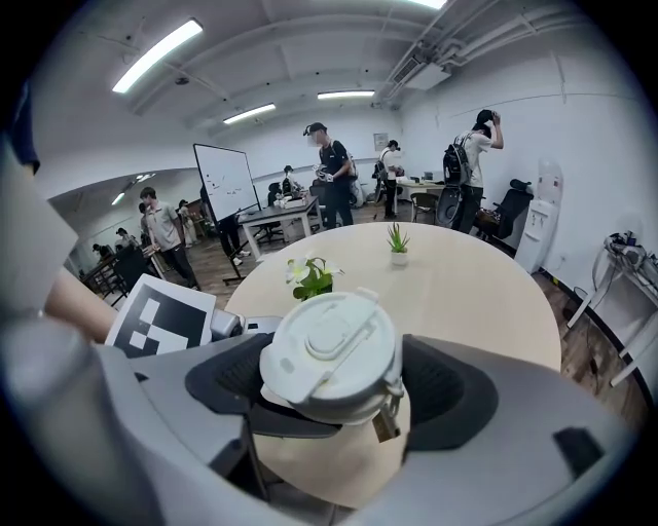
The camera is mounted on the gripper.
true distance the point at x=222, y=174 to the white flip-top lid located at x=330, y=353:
89 in
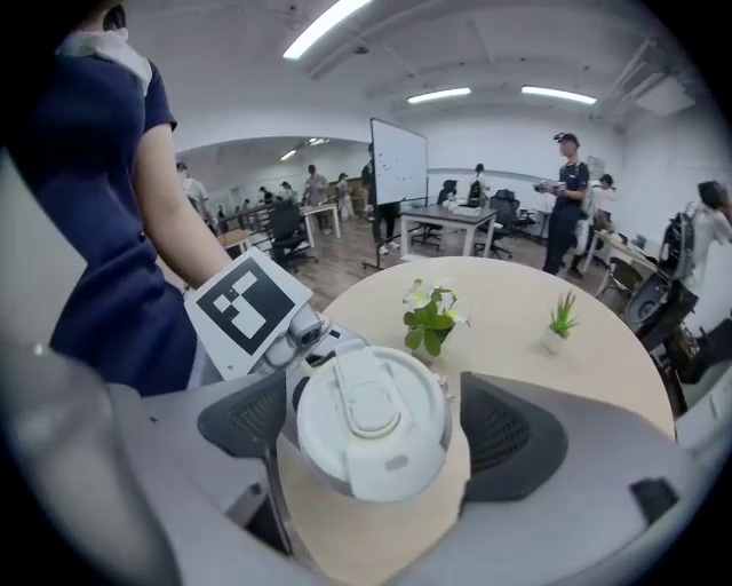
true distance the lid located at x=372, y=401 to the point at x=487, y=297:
19 in
